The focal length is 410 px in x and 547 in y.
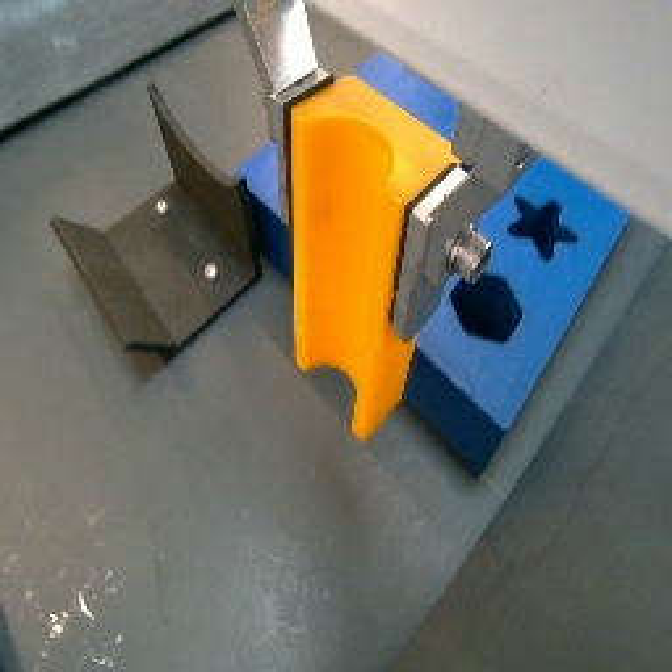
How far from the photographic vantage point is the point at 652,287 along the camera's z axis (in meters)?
0.30

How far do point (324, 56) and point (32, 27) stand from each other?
29.7cm

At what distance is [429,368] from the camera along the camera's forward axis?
0.24m

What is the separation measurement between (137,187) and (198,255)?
0.10 metres

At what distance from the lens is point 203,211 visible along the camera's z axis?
13.47 inches

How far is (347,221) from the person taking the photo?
0.15 meters

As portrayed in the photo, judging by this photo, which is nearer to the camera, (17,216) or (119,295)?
(119,295)

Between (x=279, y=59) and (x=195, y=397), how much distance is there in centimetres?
19.7

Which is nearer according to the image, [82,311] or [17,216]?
[82,311]

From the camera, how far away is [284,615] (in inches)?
8.77

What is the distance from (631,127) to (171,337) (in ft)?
0.93

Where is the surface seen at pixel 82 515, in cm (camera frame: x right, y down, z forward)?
(-14.9, 8.1, 24.8)

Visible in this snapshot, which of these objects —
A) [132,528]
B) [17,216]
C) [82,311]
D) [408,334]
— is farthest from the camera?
[17,216]

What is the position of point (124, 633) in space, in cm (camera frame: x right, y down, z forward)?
(-11.0, 12.0, 22.0)

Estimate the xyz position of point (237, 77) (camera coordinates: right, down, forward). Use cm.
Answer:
(-9.9, -21.4, 44.7)

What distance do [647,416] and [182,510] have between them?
0.878ft

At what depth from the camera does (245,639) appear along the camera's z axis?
0.716 ft

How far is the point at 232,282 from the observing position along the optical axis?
315mm

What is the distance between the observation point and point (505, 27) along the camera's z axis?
0.07m

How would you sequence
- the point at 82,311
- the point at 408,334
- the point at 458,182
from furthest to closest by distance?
the point at 82,311
the point at 408,334
the point at 458,182

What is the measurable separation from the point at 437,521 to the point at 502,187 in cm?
18.6

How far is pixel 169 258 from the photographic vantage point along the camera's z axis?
1.070ft
